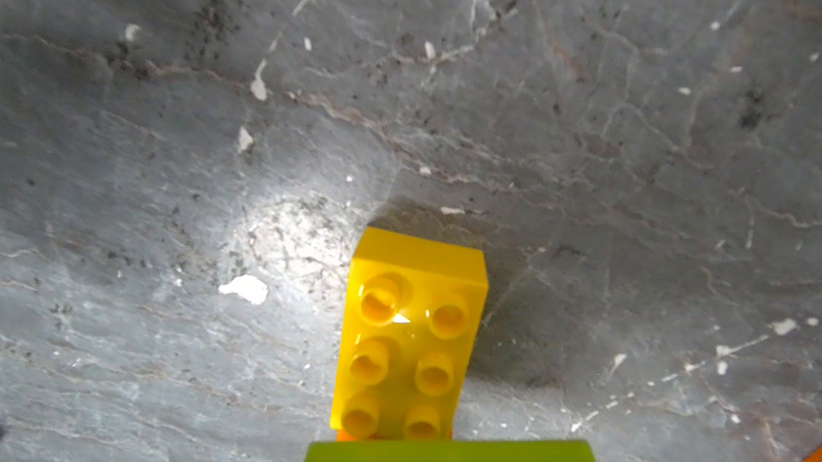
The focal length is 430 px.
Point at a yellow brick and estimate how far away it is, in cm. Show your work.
Position in the image: (417, 284)
Opposite edges: (342, 328), (470, 356)
Apparent size = sqrt((470 - 342)**2 + (356 - 328)**2) = 131 px
True size ~ 3.2 cm
Depth = focal length * true size / apparent size = 430 * 3.2 / 131 = 10.5 cm
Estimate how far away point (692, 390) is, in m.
0.134
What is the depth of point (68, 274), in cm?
11.7
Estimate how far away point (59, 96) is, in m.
0.099
